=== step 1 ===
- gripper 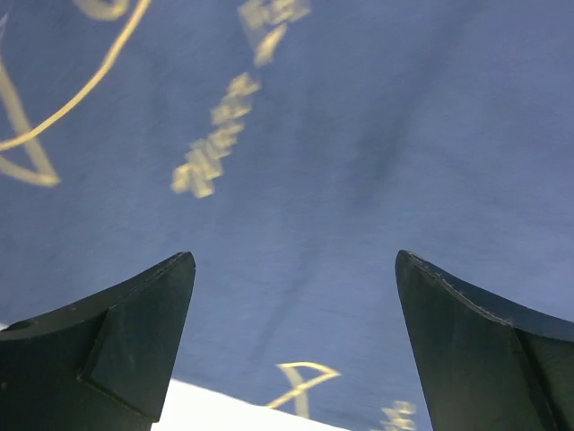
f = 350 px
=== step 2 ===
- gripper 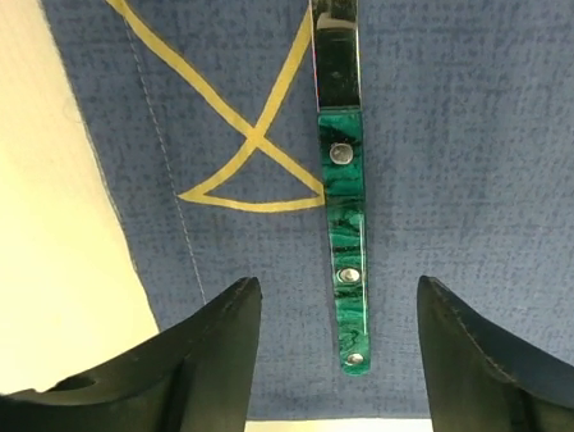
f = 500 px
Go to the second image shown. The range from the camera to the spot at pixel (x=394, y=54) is 127mm.
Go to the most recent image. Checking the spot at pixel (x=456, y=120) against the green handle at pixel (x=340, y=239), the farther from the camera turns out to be the green handle at pixel (x=340, y=239).
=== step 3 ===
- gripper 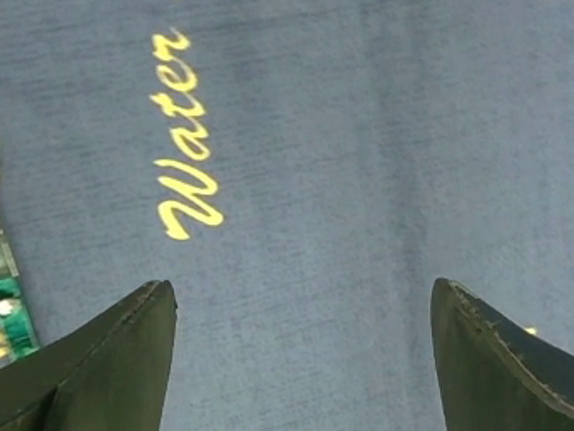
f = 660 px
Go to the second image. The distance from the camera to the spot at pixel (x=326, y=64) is 128mm.
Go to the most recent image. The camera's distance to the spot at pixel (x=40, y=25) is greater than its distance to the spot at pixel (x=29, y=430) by 173mm.
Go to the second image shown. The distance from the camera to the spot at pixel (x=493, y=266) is 165mm.
